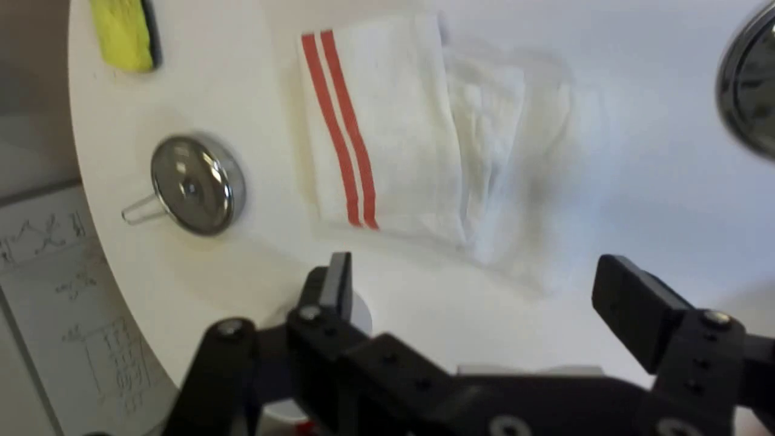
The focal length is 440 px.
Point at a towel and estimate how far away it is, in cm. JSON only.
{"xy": [383, 135], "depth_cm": 31.7}
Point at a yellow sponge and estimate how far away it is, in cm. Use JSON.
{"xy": [128, 23], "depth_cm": 37.8}
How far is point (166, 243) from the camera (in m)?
0.49
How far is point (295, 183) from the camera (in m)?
0.39
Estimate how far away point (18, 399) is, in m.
1.31
